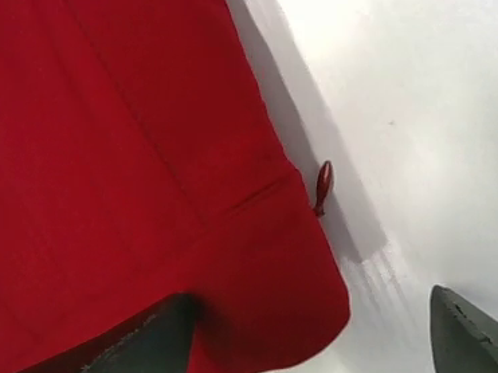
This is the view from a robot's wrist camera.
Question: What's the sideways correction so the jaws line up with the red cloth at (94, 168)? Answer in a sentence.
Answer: The side offset from the fingertips to the red cloth at (94, 168) works out to 64 millimetres to the left.

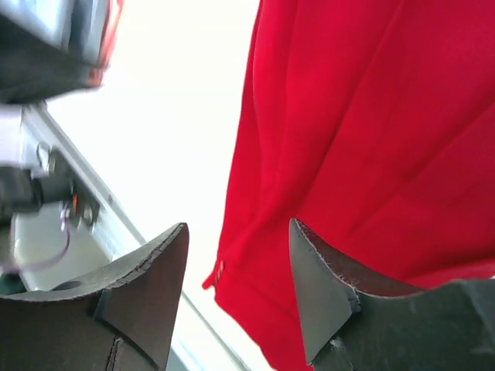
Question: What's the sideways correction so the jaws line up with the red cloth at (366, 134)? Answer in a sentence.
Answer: The side offset from the fingertips to the red cloth at (366, 134) works out to 95 millimetres to the right.

